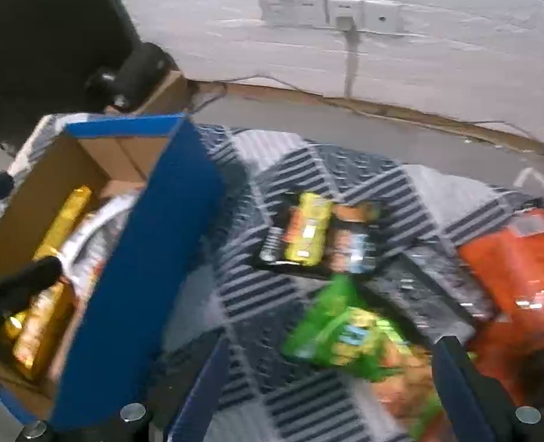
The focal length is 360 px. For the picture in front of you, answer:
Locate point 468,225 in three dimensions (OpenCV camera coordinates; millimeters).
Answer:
(187, 2, 312)

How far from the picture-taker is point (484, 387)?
0.07m

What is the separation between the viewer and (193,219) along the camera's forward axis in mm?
363

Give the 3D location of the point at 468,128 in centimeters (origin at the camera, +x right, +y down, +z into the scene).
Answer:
(48.7, -24.7, 79.9)

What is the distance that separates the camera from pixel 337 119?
94.4 centimetres

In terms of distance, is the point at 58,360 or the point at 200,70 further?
the point at 200,70

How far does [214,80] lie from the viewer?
1.10m

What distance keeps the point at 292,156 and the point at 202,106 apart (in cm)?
82.1

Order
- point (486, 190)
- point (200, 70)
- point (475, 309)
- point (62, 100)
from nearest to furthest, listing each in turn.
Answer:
1. point (475, 309)
2. point (486, 190)
3. point (62, 100)
4. point (200, 70)

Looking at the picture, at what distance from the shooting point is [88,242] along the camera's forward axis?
0.34 metres

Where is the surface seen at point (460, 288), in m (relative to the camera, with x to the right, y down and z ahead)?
(0.152, 0.054, 0.263)

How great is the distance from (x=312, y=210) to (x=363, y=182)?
0.07 meters

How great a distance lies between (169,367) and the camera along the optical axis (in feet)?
1.01

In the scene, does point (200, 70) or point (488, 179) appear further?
point (200, 70)

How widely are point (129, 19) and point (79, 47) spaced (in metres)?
0.20

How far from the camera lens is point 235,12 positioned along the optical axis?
0.83 metres

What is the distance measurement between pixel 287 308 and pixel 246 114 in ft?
2.73

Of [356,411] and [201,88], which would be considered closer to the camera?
[356,411]

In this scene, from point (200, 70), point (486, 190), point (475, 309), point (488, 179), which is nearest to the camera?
point (475, 309)

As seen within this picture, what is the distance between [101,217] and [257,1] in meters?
0.69

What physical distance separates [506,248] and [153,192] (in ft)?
0.97

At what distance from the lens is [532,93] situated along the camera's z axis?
61.8 cm

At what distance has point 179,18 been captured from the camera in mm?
921
